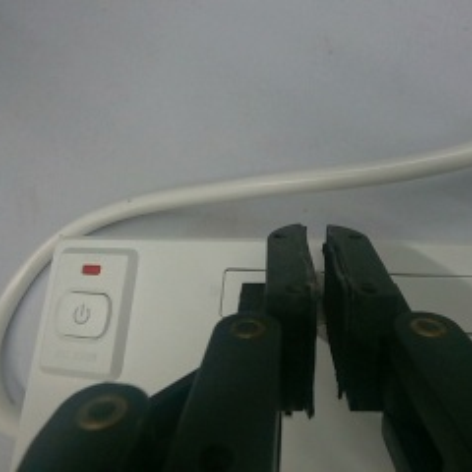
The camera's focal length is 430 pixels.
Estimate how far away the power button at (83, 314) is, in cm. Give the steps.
Physical size ≈ 1.3 cm
Edges: (83, 294), (83, 337)
Apparent size = 337 - 294 = 43 px
Distance = focal length × physical size / apparent size = 430 × 1.3 / 43 = 13.0 cm
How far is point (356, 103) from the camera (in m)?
0.15
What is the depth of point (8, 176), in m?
0.19
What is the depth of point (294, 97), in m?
0.16
